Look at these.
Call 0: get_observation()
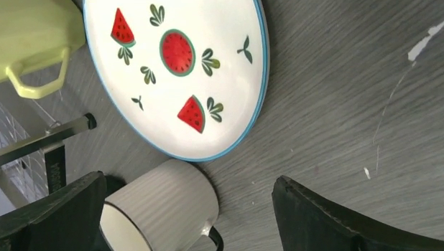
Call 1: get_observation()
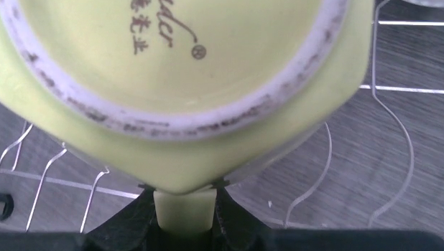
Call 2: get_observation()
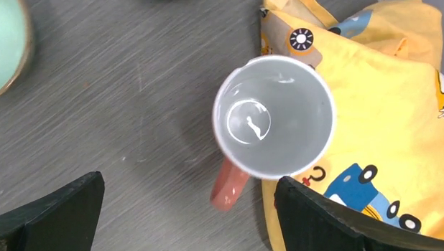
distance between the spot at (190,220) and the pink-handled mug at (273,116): 128 mm
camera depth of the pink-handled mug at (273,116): 293 mm
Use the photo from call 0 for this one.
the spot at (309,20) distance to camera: 200 mm
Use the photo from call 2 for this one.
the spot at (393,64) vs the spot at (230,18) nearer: the spot at (393,64)
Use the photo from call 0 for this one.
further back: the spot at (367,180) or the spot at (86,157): the spot at (86,157)
